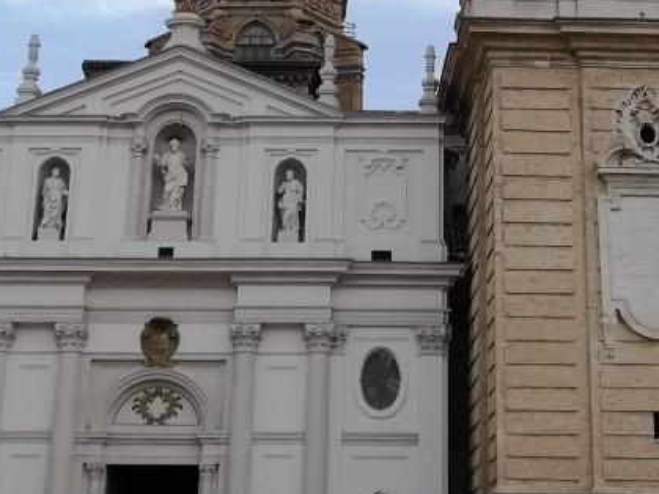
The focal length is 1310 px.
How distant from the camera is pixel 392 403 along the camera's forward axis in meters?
30.8

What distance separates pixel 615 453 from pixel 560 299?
3.45 m

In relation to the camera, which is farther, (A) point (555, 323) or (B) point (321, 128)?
(B) point (321, 128)

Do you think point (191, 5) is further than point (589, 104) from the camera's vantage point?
Yes

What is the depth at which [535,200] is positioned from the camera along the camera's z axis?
28.0 meters

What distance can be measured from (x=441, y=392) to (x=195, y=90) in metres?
10.0

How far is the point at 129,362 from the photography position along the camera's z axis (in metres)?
32.0

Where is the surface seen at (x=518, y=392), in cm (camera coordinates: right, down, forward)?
(385, 299, 2662)

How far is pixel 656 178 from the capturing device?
2804 centimetres

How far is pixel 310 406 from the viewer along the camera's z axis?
30.6 meters

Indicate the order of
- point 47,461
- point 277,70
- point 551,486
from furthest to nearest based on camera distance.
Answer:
point 277,70 → point 47,461 → point 551,486

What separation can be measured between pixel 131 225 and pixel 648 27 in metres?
13.4

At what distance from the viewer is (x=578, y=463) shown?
26.1m

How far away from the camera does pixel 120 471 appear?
3252 centimetres

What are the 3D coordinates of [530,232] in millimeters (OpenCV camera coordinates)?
(4282, -326, 27763)

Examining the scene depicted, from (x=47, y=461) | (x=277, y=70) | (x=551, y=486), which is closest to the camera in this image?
(x=551, y=486)

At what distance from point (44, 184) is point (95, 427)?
6.35 metres

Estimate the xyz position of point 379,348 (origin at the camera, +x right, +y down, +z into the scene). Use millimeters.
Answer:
(1201, 2406, 31268)

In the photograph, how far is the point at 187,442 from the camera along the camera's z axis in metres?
31.3

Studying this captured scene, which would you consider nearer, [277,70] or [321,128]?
[321,128]

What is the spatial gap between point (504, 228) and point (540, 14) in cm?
516

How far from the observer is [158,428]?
103 feet

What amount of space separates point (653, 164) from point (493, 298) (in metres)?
4.63
